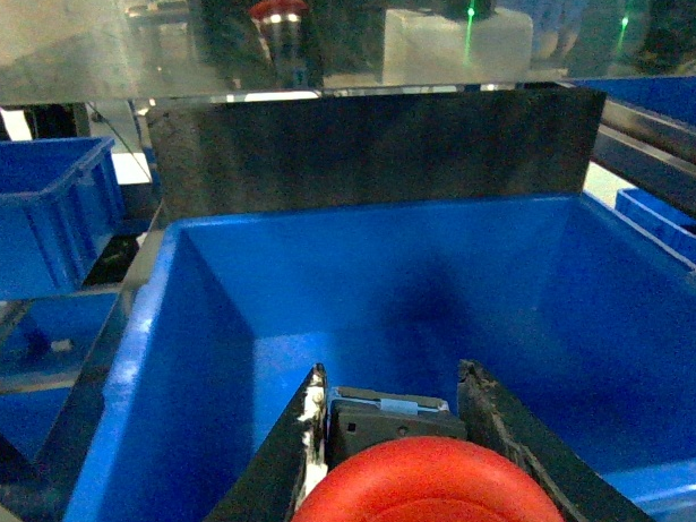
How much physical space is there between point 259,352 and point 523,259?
33.7cm

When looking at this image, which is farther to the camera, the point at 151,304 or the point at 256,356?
the point at 256,356

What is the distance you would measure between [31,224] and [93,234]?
0.152m

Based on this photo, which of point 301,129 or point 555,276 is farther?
point 555,276

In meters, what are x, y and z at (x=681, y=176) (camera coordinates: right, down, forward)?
(0.434, -0.111, 0.595)

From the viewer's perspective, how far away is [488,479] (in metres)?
0.071

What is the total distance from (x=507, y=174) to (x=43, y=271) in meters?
0.644

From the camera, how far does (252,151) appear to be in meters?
0.460

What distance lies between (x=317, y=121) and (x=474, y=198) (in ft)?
0.643

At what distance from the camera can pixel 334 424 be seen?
0.090 m

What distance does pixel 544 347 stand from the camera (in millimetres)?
548

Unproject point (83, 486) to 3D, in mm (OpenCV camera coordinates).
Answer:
(-138, 118, 238)

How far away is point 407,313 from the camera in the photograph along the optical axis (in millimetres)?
576

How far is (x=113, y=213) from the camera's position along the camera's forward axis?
89.4cm

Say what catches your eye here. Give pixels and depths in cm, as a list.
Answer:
- red button (427,491): 6.2 cm
- open bin (153,332): 33.8 cm

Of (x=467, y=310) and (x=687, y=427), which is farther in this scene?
(x=467, y=310)

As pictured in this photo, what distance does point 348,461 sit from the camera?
6.7cm

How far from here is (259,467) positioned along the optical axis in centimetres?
6.8
